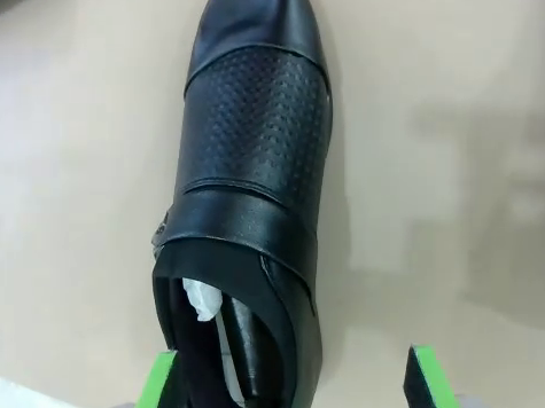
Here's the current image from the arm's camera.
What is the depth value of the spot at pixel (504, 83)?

The depth is 19.8 centimetres.

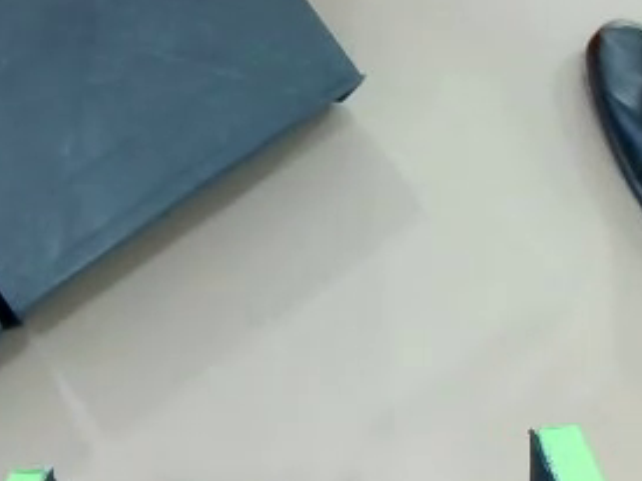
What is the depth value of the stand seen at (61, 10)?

The depth is 40.7 centimetres.

